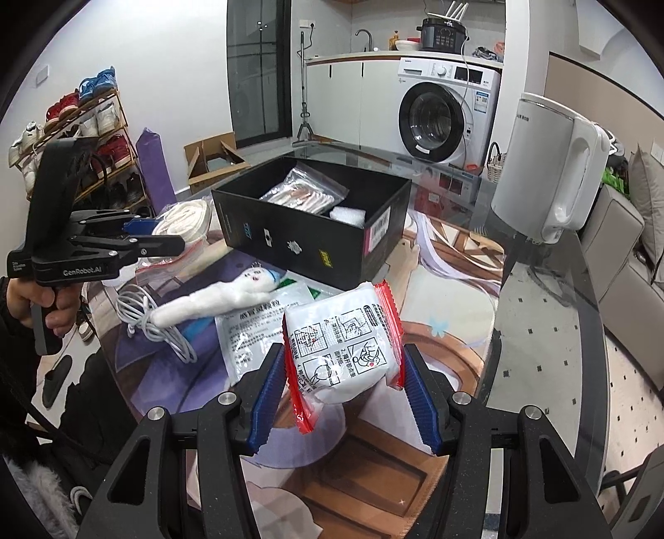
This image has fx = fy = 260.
Let me know whether the box near (307, 245) is farther from the camera than 100 mm. Reply YES or NO. YES
Could you work out the distance between the surface at (329, 222) and the white plush toy near (216, 299) (mm)? 100 mm
The white plush toy near (216, 299) or the surface at (463, 278), farther from camera? the surface at (463, 278)
